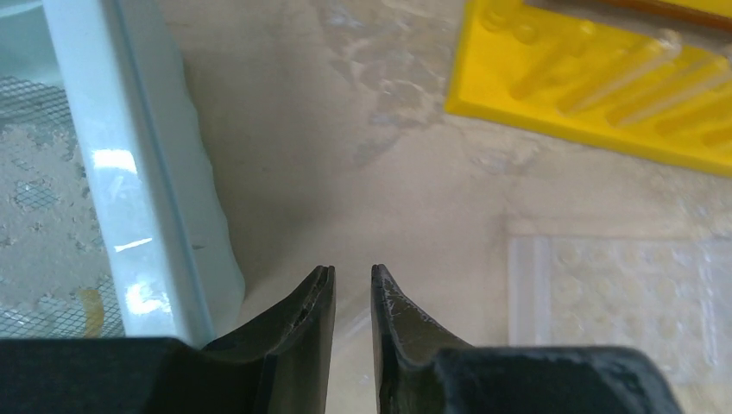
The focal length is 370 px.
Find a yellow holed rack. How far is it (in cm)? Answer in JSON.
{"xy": [571, 78], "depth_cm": 22.8}
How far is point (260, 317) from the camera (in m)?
0.090
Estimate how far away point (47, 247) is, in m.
0.211
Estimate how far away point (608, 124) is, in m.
0.228
